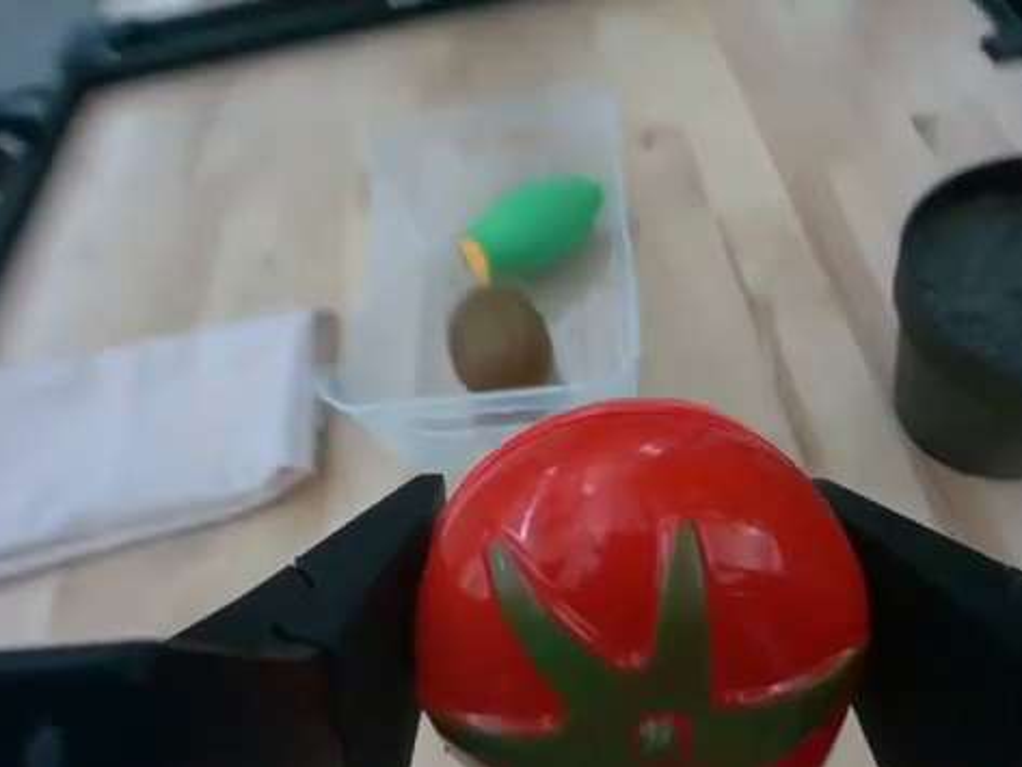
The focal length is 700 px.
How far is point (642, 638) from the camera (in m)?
0.067
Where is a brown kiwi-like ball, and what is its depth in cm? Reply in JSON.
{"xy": [495, 333], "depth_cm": 33.9}
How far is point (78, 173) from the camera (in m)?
0.542
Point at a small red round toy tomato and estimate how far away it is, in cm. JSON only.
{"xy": [644, 606], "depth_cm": 6.7}
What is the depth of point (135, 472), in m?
0.361
